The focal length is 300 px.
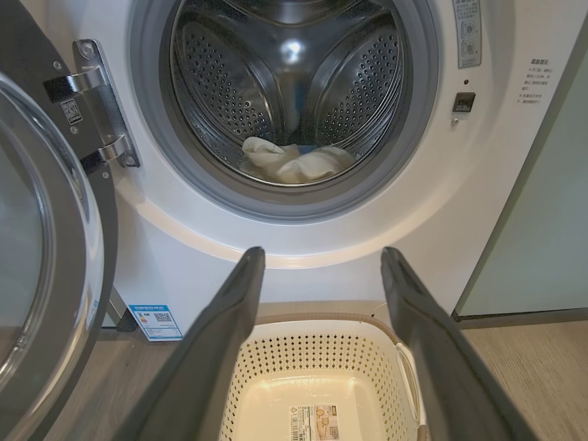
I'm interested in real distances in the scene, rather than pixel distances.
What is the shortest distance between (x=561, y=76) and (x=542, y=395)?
546 mm

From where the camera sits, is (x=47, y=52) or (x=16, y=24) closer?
(x=16, y=24)

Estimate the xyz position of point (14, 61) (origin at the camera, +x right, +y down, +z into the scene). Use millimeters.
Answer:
(-203, -116, 223)

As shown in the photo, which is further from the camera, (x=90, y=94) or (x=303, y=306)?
(x=303, y=306)

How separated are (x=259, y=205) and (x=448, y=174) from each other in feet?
0.83

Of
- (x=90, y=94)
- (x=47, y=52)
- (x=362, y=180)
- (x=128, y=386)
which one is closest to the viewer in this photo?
(x=47, y=52)

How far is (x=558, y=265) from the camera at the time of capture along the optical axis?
0.46m

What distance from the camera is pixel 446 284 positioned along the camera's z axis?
1.589 feet

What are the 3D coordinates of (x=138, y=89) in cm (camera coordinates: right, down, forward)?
(-16.3, -13.7, 32.4)

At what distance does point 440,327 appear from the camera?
0.07 meters

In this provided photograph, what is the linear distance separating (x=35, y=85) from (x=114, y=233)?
0.17 m

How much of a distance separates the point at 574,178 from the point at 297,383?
54.1cm

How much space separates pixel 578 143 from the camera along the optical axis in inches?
12.59

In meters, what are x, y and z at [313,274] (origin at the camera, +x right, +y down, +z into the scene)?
(0.033, 0.086, 0.482)

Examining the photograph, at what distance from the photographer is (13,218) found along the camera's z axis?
0.25m

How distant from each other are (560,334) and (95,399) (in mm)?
946

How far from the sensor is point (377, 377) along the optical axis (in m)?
0.50

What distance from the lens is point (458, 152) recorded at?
13.74 inches

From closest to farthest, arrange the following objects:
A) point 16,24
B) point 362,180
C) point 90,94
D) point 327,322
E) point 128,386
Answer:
point 16,24
point 90,94
point 362,180
point 327,322
point 128,386

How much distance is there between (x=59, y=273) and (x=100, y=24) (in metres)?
0.23

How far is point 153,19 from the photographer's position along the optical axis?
0.28 m

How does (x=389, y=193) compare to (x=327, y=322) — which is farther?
(x=327, y=322)

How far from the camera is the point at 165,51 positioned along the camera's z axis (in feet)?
1.01
